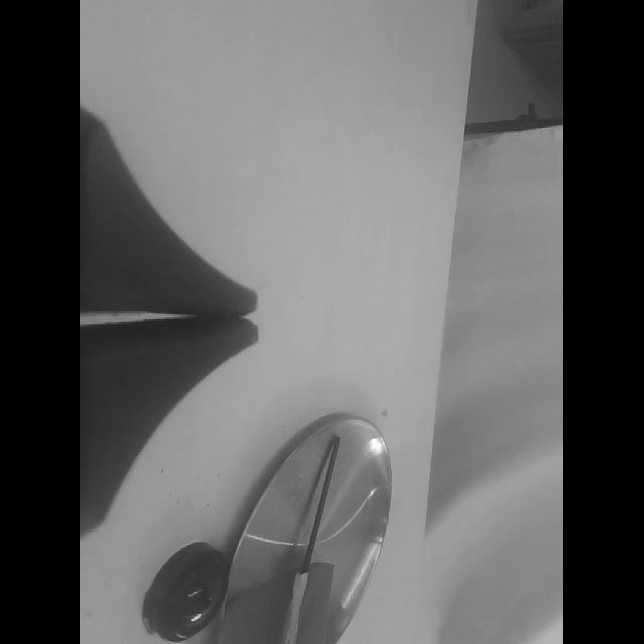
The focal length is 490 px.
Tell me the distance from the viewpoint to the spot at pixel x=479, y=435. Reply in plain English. The camera is 114.7 cm from the spot at pixel x=479, y=435.
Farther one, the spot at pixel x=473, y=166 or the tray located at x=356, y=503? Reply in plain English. My answer is the spot at pixel x=473, y=166.
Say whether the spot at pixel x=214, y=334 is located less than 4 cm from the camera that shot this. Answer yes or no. No.
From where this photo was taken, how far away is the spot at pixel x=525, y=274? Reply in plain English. Its depth is about 103.2 cm.
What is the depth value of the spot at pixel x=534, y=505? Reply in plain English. The depth is 108.4 cm.
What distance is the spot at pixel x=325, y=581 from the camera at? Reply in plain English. It's about 49.8 cm away.
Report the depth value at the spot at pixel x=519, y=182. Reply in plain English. It's roughly 100.7 cm from the lens.
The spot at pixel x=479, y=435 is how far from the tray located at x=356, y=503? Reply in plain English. It's about 65.7 cm.
